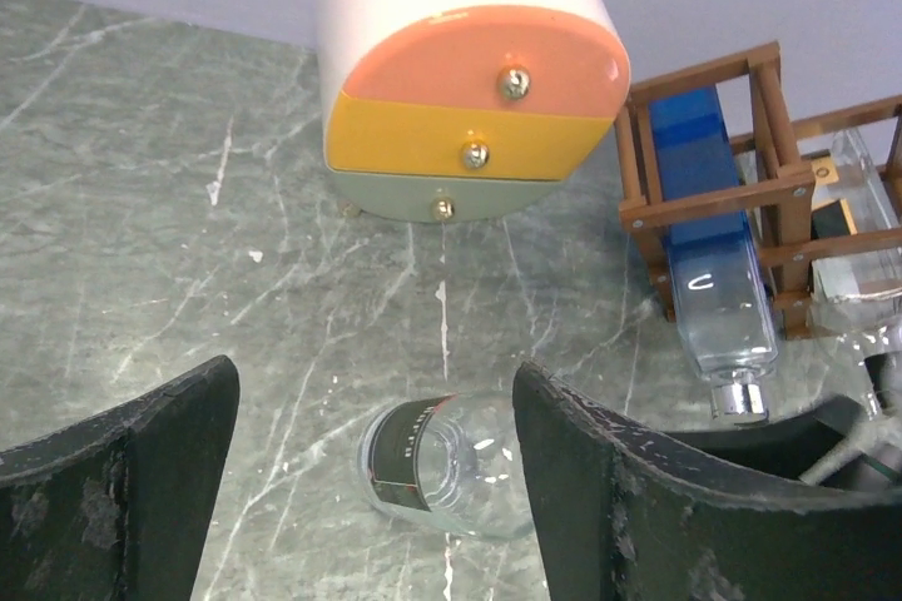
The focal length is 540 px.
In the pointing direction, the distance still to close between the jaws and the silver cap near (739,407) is 10 centimeters.
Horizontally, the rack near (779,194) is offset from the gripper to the right.
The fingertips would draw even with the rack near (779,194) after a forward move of 21 centimeters.
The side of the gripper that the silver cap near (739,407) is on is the right.
